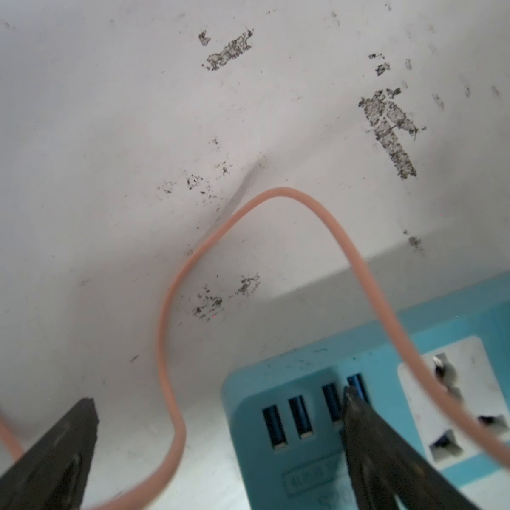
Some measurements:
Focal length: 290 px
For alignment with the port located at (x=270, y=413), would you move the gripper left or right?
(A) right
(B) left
A

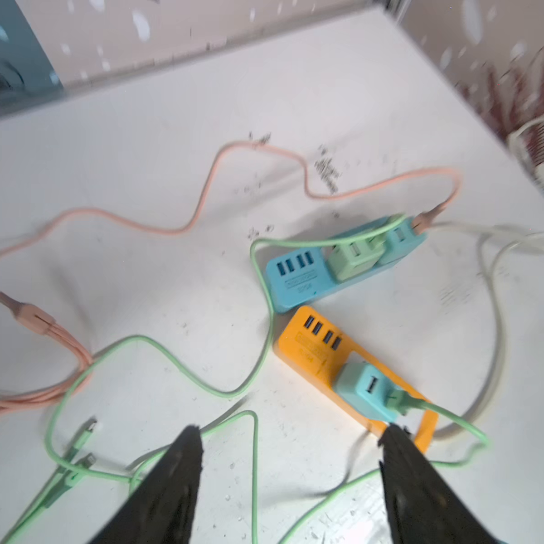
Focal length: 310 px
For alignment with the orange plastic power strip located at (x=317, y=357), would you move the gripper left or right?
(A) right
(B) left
A

